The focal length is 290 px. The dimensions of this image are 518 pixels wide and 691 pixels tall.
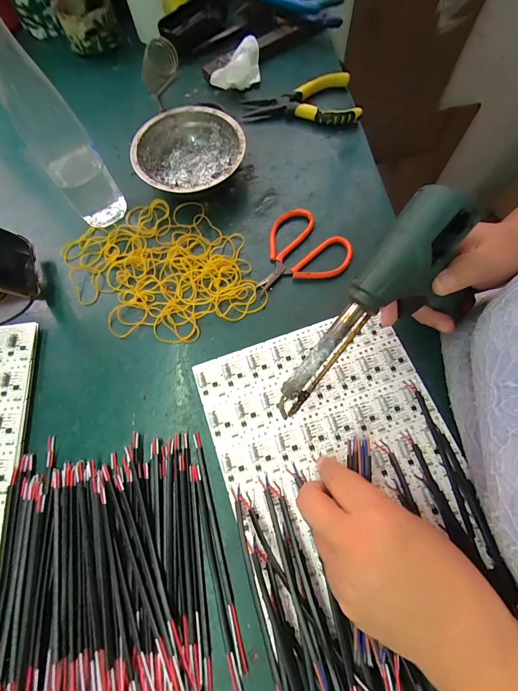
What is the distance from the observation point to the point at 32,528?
0.242 metres

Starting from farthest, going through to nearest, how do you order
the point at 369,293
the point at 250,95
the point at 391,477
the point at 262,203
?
the point at 250,95
the point at 262,203
the point at 391,477
the point at 369,293

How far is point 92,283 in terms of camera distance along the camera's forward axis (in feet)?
1.057

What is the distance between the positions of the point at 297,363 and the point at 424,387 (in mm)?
120

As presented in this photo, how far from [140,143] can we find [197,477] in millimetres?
365

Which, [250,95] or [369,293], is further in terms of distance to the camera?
[250,95]

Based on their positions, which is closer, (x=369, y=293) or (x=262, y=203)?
(x=369, y=293)

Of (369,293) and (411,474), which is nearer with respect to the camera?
(369,293)

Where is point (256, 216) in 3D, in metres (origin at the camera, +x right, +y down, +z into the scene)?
(-0.003, -0.153, 0.346)

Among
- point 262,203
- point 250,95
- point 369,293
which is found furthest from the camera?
point 250,95

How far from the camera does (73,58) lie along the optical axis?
0.438 metres

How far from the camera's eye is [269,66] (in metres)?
0.396

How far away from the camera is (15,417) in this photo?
0.270 m

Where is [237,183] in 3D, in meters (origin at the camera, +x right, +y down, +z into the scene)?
(-0.026, -0.200, 0.360)

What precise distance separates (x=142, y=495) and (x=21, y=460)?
0.382ft

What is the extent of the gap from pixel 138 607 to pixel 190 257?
0.312 meters

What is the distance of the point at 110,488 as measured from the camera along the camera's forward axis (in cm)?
25.1

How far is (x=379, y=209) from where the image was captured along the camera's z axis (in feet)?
1.111

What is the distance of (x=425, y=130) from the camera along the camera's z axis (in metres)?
0.631

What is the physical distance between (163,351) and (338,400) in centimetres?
18.0

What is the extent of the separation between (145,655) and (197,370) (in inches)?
8.49

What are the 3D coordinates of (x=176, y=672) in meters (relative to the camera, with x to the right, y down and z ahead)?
(-0.058, 0.230, 0.206)

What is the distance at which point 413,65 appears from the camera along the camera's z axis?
54.2 cm
